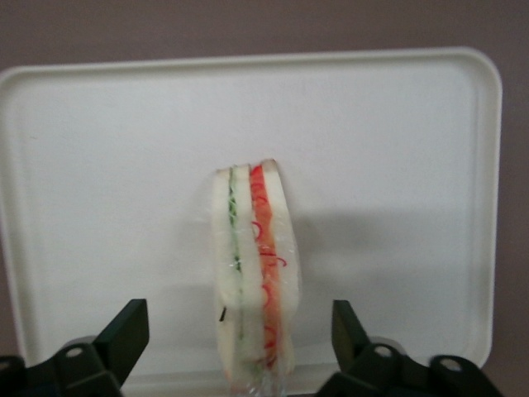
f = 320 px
Relative to my fingertips, how far to the side is the tray at (x=107, y=166)? (Unit: millimeters)
Answer:
109 millimeters to the left
Fingertips to the sandwich at (x=252, y=274), what's the distance? (Unit: millimeters)
Answer:
23 millimeters
Along the direction of approach, how far does the tray at (x=107, y=166) lie ahead of the tips? (Unit: millimeters)
Answer:
93 millimeters
